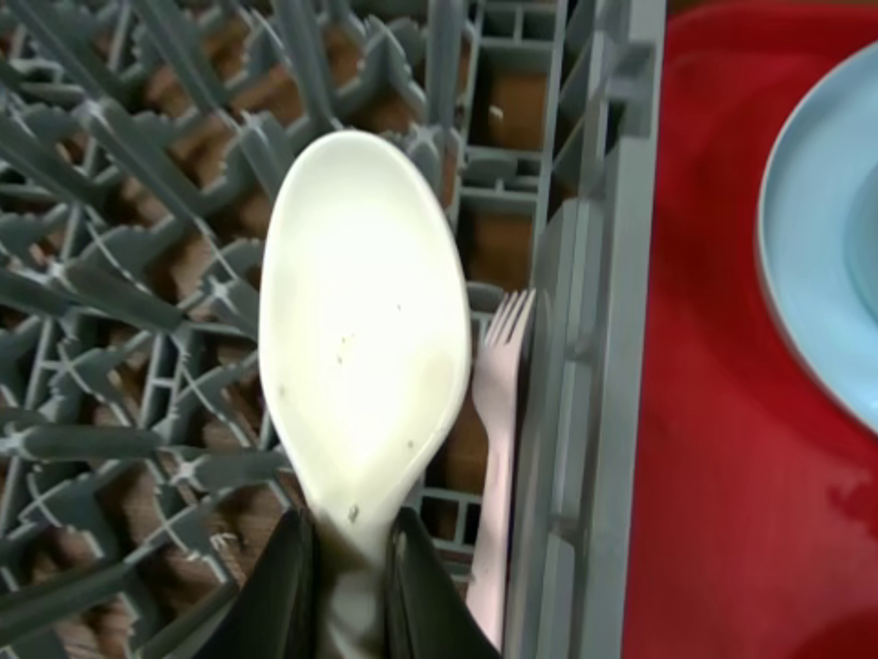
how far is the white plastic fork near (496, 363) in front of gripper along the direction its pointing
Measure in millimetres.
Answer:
Roughly 117 mm.
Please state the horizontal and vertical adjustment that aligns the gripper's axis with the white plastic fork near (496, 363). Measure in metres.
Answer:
Right by 0.051 m; down by 0.033 m.
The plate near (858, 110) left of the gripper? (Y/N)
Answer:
N.
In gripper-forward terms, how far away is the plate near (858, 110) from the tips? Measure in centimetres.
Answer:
Roughly 18.7 cm.
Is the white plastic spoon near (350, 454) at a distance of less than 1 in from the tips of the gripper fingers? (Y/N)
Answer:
Y.
